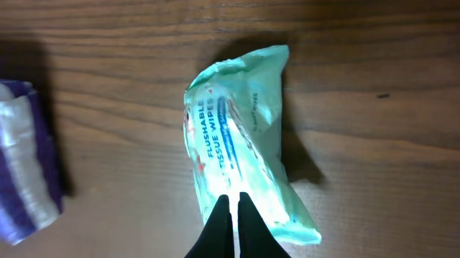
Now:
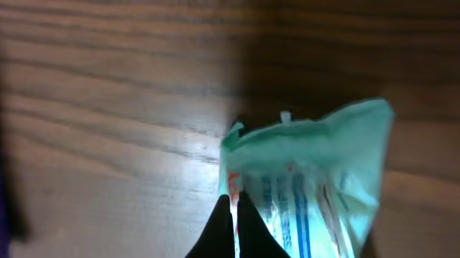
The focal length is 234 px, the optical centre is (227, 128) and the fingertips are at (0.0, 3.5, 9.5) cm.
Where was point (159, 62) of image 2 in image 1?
[146, 63]
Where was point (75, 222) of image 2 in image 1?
[102, 180]
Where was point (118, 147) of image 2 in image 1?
[126, 123]
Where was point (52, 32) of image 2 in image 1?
[81, 49]
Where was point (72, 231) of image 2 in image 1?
[101, 186]
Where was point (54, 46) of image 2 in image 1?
[83, 58]
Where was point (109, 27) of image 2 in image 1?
[114, 43]
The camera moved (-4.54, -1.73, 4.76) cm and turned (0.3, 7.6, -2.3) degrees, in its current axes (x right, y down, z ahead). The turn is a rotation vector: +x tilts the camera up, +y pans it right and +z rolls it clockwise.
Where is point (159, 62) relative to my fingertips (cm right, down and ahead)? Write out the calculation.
In image 1: (146, 63)
Lens distortion: small
Corrected for the turn = (146, 63) rotated by (-0.3, -7.6, 2.3) degrees = (112, 57)
Disparity in x = 112 − 159 = -47 px
Pixels from centre = 112 − 227 = -115 px
Depth = (focal length × move right − pixels from centre × move ahead) ÷ disparity = (234 × (-4.54) − (-115) × 4.76) ÷ (-47) = (-1062.36 − (-547.4)) ÷ (-47) = -514.96 ÷ (-47) = 11.0 cm
Right of the camera = (x − centre x) × depth ÷ focal length = (159 − 227) × 11.0 ÷ 234 = -3.2 cm
Down from the camera = (y − centre y) × depth ÷ focal length = (62 − 128) × 11.0 ÷ 234 = -3.1 cm
Offset = (right, down, depth) − fingertips = (-3.2, -3.1, 11.0) − (0.0, 3.5, 9.5) = (-3.2, -6.6, 1.5) cm
Would the fingertips close on that exact spot? no
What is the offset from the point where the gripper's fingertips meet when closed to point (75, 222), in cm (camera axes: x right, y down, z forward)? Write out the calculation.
In image 1: (102, 180)
Lens distortion: small
Corrected for the turn = (102, 180) rotated by (-0.3, -7.6, 2.3) degrees = (56, 180)
Disparity in y = 180 − 222 = -42 px
Pixels from centre = 180 − 128 = 52 px
Depth = (focal length × move down − pixels from centre × move ahead) ÷ disparity = (234 × (-1.73) − 52 × 4.76) ÷ (-42) = (-404.82 − 247.52) ÷ (-42) = -652.34 ÷ (-42) = 15.5 cm
Right of the camera ≈ -10.3 cm
Down from the camera ≈ 6.4 cm
Offset = (right, down, depth) − fingertips = (-10.3, 6.4, 15.5) − (0.0, 3.5, 9.5) = (-10.3, 2.9, 6.0) cm
Would the fingertips close on that exact spot? no
